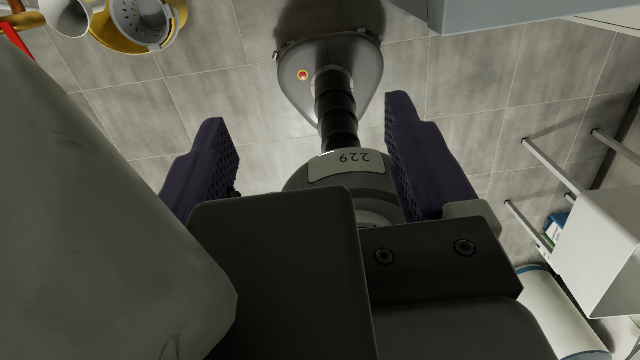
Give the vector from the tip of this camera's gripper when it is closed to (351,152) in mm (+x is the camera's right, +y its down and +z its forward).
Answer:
(67, -26, 426)

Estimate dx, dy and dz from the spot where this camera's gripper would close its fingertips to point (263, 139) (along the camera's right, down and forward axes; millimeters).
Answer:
(-337, -220, 1690)

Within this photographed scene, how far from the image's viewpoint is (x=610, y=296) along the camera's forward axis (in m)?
1.551

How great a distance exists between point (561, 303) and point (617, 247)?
1287 millimetres

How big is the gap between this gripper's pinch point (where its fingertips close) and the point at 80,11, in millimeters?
778

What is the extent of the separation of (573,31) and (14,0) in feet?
6.952

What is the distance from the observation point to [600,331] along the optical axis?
2191mm

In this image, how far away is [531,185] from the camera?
6.853ft

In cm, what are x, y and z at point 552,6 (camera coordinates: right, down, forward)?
(43.7, -32.6, 57.1)

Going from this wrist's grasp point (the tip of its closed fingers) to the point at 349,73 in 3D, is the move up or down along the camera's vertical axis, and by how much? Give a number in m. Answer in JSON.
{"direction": "up", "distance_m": 0.451}

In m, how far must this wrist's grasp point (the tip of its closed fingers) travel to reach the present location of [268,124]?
1.686

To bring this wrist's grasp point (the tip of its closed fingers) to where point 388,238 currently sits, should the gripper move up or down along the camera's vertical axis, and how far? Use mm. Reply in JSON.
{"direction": "down", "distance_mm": 41}

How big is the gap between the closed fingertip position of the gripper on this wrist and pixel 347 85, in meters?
1.140

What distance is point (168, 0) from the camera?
1.229 meters

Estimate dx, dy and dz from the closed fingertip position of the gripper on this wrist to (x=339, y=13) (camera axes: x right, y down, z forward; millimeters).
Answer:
(100, -772, 1300)

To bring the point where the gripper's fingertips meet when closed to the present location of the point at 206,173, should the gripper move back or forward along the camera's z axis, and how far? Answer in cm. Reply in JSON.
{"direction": "back", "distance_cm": 3.7}

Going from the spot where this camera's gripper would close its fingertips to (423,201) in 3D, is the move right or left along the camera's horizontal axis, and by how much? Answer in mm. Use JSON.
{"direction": "right", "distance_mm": 38}

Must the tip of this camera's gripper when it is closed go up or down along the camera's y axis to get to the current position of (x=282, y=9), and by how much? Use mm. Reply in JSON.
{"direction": "up", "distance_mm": 783}

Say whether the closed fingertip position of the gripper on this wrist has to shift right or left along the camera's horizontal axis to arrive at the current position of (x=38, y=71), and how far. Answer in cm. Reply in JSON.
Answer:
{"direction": "left", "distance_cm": 2.0}

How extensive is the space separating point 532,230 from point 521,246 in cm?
66.6
